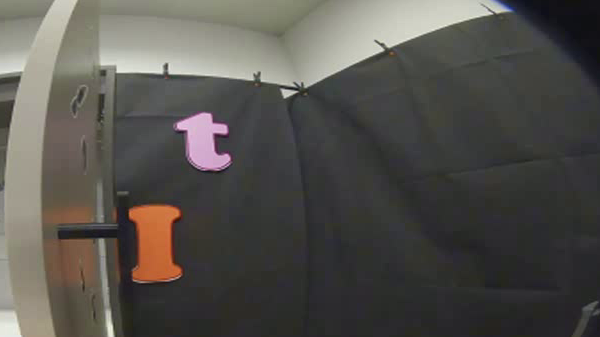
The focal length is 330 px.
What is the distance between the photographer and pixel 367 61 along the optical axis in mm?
1245

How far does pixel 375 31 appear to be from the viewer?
1783 mm

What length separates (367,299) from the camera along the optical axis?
3.405 feet

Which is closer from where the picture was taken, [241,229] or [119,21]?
[241,229]

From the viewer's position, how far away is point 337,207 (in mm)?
1219

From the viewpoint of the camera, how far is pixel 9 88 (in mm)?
436

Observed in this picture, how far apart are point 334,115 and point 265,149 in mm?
334

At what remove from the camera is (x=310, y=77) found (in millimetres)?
2226

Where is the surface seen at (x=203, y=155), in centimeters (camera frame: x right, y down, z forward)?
(-35.1, -5.8, 114.5)

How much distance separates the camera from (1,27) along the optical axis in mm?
1184

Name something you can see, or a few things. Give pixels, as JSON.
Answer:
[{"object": "door", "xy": [50, 171]}]

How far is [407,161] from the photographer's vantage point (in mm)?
1070

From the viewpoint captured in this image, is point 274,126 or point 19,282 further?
point 274,126

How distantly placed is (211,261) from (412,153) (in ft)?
2.695

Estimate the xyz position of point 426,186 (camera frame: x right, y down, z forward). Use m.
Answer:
(0.426, 0.039, 1.007)

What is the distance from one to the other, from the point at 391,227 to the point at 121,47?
1863 mm

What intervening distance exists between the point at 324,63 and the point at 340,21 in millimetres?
384

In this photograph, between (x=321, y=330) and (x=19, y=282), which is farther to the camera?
(x=321, y=330)
